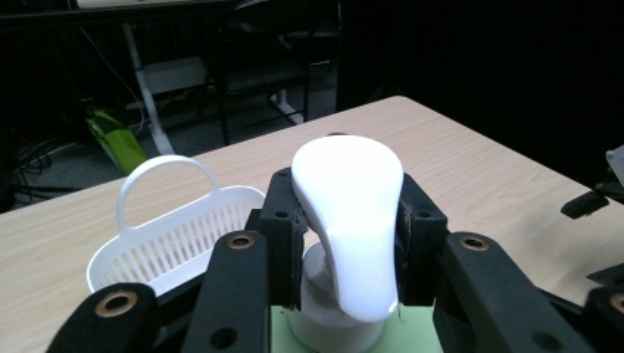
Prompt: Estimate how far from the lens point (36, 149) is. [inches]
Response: About 63 inches

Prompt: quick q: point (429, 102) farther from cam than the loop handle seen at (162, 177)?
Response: Yes

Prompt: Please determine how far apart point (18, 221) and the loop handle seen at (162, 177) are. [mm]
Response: About 184 millimetres

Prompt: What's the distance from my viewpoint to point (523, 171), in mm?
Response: About 536 millimetres

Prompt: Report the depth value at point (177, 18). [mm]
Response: About 972 millimetres

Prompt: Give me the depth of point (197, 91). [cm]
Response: About 207 centimetres

